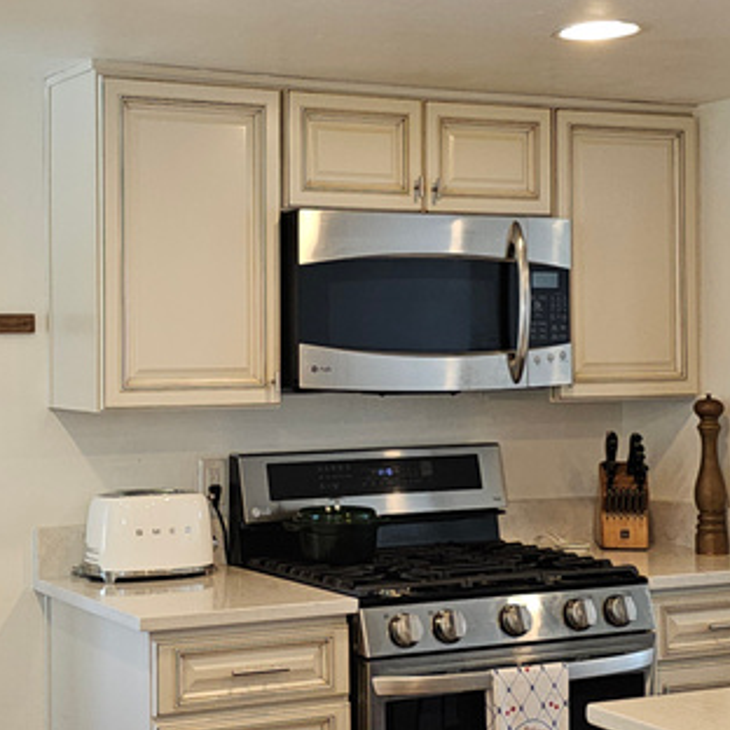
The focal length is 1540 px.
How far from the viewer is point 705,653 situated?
387 cm

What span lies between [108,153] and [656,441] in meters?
1.88

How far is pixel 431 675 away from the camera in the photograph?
342cm

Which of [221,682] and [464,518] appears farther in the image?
[464,518]

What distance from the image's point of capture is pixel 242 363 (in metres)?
3.61

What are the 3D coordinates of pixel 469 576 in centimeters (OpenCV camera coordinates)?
(23, 48, 358)

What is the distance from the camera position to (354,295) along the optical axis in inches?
146

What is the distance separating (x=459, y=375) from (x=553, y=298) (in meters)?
0.34

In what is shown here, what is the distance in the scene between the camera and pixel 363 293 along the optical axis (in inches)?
147

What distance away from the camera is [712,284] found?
4273 millimetres

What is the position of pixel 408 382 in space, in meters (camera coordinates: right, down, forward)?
(0.10, 0.04, 3.77)

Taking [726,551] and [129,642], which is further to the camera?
[726,551]

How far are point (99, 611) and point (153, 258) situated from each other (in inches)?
31.6

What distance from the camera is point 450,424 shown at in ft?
14.0

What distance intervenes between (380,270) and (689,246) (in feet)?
3.27

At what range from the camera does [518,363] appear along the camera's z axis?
3932mm

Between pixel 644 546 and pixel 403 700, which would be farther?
pixel 644 546

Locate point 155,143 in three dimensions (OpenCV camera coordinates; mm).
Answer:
(-478, -506, 3473)

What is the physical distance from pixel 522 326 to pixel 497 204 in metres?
0.32

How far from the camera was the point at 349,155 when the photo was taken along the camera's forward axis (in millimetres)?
3735

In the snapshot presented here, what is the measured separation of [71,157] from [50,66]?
0.22 meters
